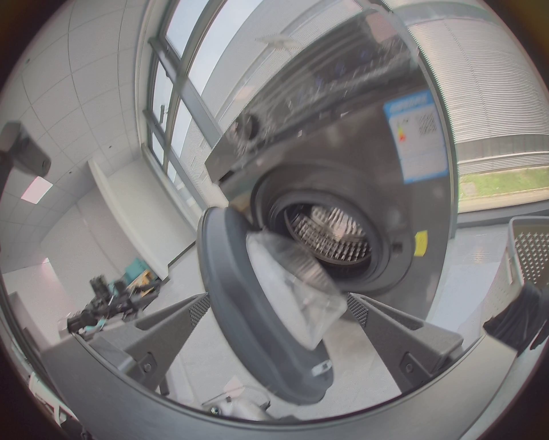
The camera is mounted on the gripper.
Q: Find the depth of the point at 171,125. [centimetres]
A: About 159.2 cm from the camera.
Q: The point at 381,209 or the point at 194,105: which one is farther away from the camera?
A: The point at 194,105 is further.
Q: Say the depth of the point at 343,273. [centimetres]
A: Close to 42.6 cm.
